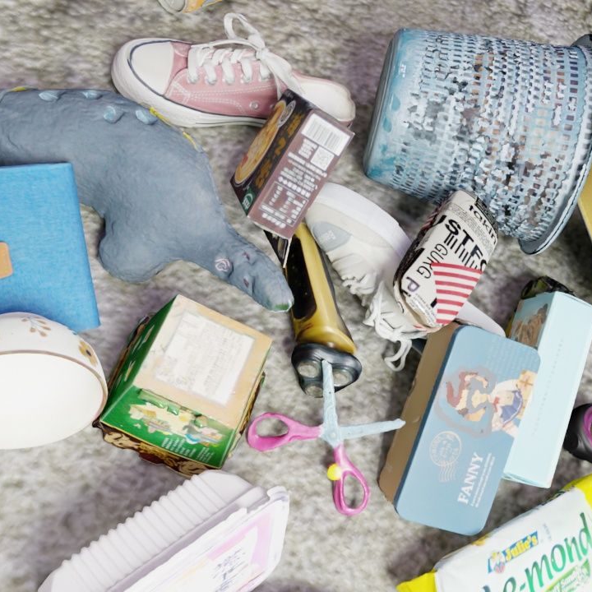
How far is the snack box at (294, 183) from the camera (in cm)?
64.9
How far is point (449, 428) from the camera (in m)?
0.613
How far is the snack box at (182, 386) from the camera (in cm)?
57.6
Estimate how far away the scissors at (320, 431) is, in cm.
62.8
